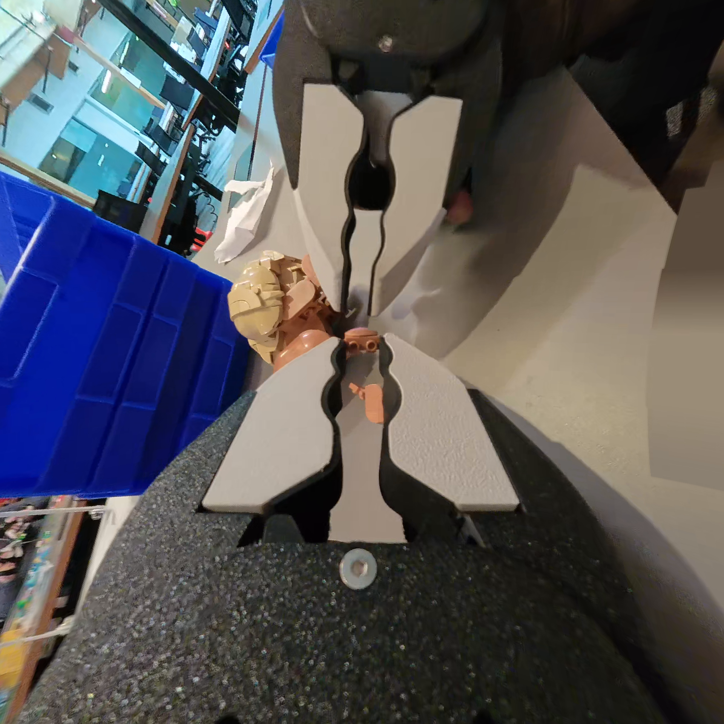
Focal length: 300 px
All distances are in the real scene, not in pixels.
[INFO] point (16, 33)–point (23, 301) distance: 7.854 metres.
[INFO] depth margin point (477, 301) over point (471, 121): 0.048 metres.
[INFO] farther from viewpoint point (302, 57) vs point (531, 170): Point (531, 170).
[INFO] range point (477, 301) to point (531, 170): 0.081 metres.
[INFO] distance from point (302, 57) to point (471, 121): 0.073 metres.
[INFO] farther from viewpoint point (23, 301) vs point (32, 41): Point (32, 41).
